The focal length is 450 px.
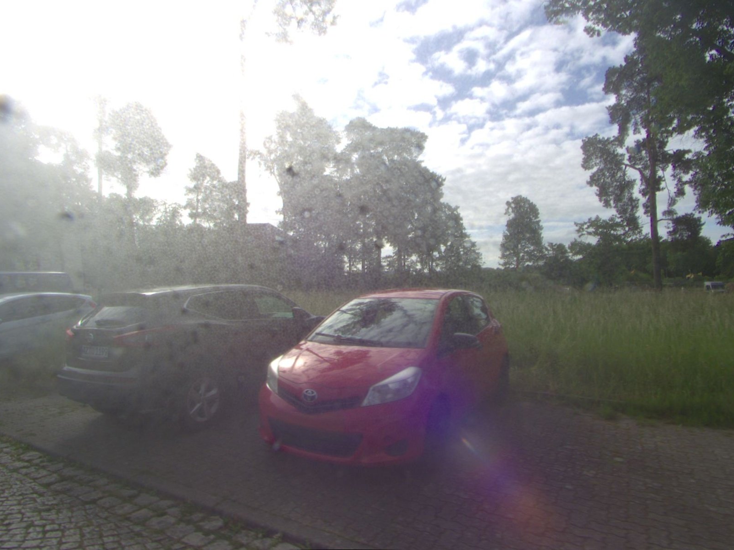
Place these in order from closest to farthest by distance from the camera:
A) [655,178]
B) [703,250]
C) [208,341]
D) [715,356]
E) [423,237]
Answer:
[208,341]
[715,356]
[703,250]
[655,178]
[423,237]

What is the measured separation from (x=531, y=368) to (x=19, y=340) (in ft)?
31.8

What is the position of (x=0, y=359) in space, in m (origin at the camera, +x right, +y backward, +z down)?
(-6.47, -7.59, 1.44)

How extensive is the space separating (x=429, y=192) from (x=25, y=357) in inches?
1820

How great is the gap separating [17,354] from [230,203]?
61.4 metres

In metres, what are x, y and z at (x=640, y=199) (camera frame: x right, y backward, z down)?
(24.10, -41.31, -6.39)

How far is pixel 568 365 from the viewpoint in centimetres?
653

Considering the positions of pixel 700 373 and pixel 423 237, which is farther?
pixel 423 237

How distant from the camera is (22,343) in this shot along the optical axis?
8812 millimetres

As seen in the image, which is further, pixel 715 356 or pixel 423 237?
pixel 423 237

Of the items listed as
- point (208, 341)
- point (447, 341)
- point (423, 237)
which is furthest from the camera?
point (423, 237)

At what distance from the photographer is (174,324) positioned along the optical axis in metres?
4.66

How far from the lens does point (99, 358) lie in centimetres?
463

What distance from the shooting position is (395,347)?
411cm

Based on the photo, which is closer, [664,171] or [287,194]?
[664,171]

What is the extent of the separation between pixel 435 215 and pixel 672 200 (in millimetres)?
21759

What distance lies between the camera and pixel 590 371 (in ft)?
21.1

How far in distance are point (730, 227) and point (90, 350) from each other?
92.2 ft

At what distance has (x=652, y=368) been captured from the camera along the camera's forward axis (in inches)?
245

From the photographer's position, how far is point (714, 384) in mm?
5800

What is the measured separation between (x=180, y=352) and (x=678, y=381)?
19.7 ft

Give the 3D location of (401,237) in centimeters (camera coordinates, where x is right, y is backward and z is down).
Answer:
(379, -5123, -404)

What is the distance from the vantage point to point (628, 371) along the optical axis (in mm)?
6312
